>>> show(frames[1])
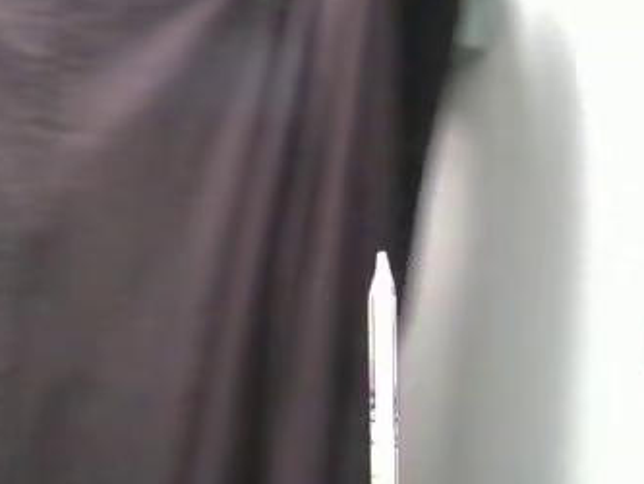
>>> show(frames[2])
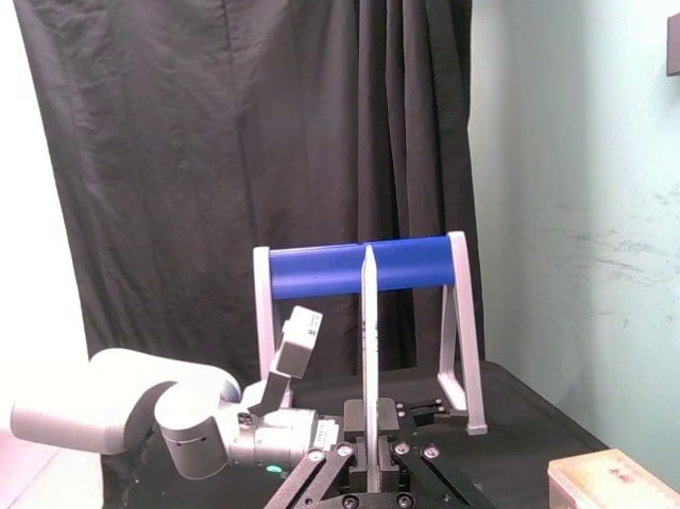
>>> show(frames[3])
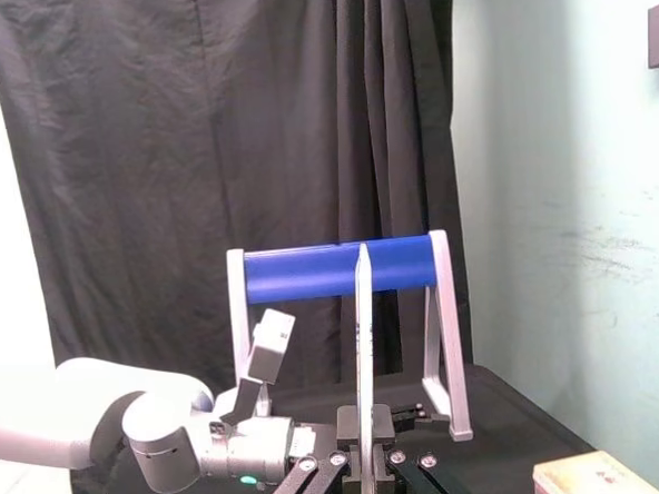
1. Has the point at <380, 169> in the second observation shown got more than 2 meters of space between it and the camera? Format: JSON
{"value": false}
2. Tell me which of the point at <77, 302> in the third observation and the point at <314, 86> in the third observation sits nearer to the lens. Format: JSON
{"value": "point at <314, 86> in the third observation"}
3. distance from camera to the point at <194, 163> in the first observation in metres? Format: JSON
{"value_m": 1.4}
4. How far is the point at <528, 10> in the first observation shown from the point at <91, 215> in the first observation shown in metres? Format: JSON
{"value_m": 0.8}
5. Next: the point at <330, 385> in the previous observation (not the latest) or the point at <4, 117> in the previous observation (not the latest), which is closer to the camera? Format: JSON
{"value": "point at <330, 385> in the previous observation (not the latest)"}
